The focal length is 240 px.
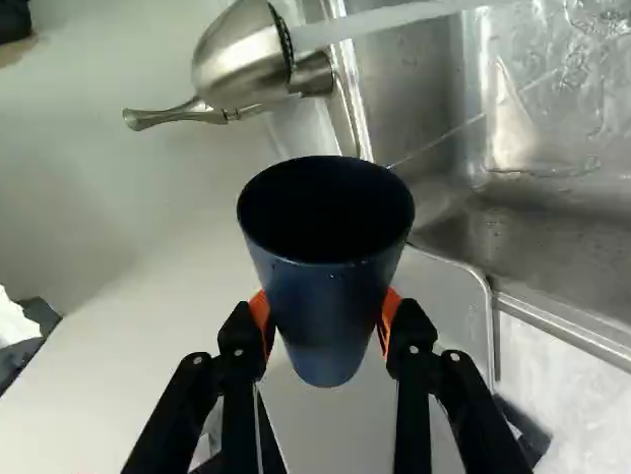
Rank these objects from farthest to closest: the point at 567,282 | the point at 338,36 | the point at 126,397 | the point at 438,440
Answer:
the point at 126,397 → the point at 438,440 → the point at 567,282 → the point at 338,36

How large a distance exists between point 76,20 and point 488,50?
0.569 meters

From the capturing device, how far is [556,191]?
34.0 cm

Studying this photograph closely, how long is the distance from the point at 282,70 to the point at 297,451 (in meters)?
0.478

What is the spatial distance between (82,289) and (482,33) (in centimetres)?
72.6

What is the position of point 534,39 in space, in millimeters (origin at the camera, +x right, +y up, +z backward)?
(291, 263, -310)

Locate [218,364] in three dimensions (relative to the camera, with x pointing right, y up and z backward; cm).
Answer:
(-4.8, -6.4, -12.1)

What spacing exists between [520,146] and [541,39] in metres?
0.138

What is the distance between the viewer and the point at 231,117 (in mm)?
330

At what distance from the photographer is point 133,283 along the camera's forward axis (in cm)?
42.2

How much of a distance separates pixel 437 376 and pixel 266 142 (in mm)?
451

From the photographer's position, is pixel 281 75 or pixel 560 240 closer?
pixel 281 75

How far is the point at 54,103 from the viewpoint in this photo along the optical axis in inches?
13.08

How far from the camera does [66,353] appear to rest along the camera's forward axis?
1.319ft

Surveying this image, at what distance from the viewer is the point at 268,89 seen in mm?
155

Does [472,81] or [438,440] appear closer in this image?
[438,440]

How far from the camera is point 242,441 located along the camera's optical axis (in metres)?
0.084

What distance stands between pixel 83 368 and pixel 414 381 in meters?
0.571

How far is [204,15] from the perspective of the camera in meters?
0.381

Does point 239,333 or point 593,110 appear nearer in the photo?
point 239,333

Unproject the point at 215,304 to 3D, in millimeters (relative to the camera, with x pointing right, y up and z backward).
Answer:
(-200, -138, -493)

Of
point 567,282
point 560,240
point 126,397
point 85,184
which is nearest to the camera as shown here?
point 567,282

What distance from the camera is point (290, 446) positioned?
36.8cm
